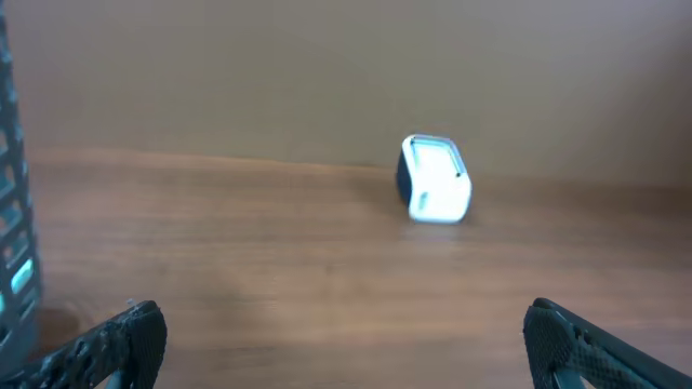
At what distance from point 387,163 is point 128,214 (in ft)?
1.411

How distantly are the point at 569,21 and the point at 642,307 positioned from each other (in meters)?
0.462

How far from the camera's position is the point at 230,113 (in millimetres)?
573

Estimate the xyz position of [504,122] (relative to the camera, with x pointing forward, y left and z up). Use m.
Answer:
(0.667, -0.297, 0.139)

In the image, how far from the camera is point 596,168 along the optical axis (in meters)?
0.762

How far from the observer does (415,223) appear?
510 mm

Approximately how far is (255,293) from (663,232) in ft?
2.278

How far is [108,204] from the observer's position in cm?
44.0

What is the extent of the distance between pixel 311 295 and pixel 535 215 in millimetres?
427

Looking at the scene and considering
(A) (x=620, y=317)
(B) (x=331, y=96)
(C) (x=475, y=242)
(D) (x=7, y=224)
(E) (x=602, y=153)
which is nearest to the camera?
(D) (x=7, y=224)

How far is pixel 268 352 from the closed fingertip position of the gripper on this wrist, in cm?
23.2

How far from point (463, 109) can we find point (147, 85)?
527mm

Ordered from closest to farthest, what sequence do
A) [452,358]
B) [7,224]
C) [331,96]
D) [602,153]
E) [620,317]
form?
[7,224]
[452,358]
[620,317]
[331,96]
[602,153]

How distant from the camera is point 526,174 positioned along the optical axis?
2.431 feet

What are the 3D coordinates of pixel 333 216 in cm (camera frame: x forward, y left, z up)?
(49.5, 2.1, -3.0)

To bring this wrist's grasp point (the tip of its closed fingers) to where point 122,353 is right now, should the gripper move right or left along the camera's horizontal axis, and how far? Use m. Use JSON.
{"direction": "left", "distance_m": 0.049}

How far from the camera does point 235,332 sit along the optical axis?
12.12 inches

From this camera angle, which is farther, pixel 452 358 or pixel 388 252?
pixel 388 252

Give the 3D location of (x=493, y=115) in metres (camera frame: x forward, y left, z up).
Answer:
(0.655, -0.272, 0.150)

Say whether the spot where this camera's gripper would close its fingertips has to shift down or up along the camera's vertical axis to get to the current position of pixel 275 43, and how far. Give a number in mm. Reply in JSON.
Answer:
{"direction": "up", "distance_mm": 264}

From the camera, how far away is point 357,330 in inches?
12.95

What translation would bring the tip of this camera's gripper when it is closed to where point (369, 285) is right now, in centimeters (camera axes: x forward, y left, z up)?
(28.7, -2.4, -6.5)

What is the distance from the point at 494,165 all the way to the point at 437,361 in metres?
0.506

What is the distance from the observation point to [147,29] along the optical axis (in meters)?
0.493

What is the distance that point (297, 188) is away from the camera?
0.549 metres

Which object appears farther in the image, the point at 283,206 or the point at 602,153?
the point at 602,153

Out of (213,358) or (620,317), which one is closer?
(213,358)
